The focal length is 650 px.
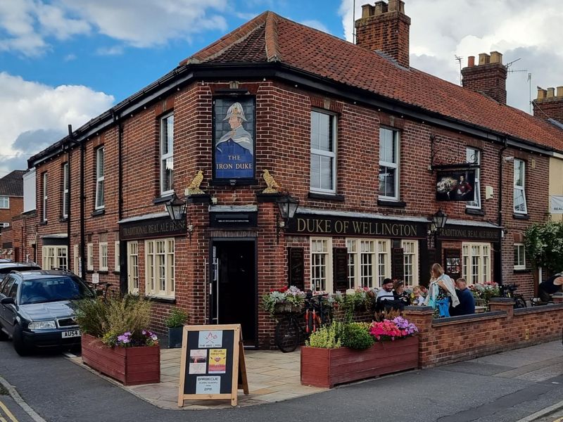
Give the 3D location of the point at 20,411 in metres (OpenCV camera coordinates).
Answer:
(-3.43, 2.63, 8.57)

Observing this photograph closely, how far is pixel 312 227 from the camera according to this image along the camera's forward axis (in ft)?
47.2

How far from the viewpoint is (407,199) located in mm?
17297

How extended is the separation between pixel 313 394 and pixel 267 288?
14.8 ft

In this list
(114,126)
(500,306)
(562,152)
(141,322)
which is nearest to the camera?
(141,322)

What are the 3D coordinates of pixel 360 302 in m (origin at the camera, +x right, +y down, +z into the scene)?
(1.84, 2.14, 15.21)

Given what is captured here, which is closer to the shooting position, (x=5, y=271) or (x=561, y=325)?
(x=561, y=325)

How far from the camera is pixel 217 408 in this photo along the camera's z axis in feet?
28.2

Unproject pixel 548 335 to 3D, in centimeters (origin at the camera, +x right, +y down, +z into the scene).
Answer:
(621, 290, 1517)

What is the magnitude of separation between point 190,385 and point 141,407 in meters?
0.69

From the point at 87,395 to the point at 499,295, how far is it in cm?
1333

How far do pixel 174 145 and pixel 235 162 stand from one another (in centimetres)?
196

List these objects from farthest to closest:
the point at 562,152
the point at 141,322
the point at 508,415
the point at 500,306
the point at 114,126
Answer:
the point at 562,152 > the point at 114,126 > the point at 500,306 > the point at 141,322 > the point at 508,415

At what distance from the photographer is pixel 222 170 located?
45.4 ft

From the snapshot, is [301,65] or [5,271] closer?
[301,65]

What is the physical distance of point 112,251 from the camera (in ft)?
62.8

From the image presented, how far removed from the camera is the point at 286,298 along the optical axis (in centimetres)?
1332

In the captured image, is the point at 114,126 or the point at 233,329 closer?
the point at 233,329

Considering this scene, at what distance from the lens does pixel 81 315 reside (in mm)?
11203

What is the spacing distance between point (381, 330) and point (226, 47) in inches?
298

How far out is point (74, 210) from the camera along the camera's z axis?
22469mm

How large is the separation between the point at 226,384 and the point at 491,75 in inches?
939

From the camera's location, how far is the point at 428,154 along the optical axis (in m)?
18.2
